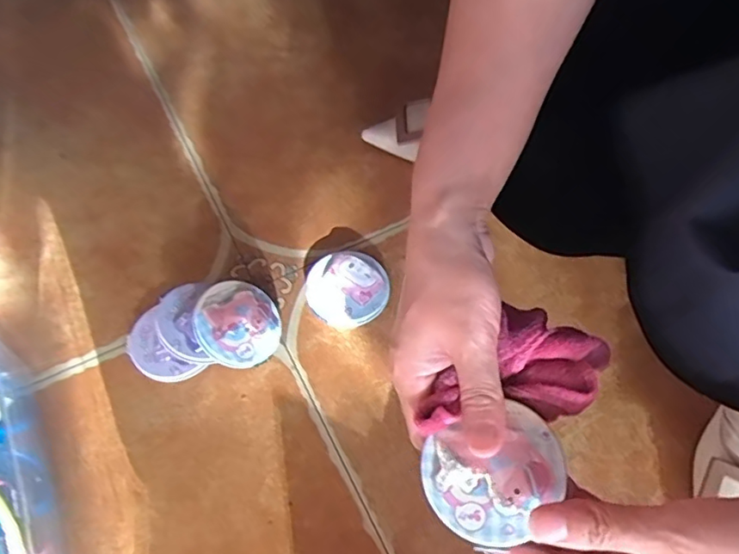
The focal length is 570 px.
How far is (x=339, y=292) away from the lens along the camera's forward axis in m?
0.48

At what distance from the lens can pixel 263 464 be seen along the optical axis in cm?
41.7

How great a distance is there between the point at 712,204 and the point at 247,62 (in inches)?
21.68

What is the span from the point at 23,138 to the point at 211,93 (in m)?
0.20

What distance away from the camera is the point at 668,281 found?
27.9 centimetres

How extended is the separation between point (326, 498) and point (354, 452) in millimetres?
37

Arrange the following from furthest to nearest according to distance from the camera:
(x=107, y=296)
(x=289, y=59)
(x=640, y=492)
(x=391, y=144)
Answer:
1. (x=289, y=59)
2. (x=391, y=144)
3. (x=107, y=296)
4. (x=640, y=492)

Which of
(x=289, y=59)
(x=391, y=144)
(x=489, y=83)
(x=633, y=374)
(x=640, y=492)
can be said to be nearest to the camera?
(x=489, y=83)

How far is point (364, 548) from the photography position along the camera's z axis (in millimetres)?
392

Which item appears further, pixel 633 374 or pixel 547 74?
pixel 633 374

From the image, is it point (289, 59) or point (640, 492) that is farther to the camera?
point (289, 59)

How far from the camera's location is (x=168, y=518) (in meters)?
0.40

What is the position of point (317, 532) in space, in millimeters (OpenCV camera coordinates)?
(-37, 178, 397)

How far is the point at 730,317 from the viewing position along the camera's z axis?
0.25m

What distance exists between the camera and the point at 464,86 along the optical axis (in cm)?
29.8

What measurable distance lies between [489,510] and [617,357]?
0.782 ft

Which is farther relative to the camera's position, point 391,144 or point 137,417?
point 391,144

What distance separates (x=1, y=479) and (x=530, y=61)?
402mm

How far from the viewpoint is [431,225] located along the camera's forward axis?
0.29 m

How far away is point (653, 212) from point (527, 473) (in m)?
0.15

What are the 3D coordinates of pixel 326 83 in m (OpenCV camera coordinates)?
(-0.047, -0.214, 0.628)

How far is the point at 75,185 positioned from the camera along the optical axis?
563 mm

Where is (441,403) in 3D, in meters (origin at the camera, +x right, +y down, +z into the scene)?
(0.037, 0.066, 0.295)
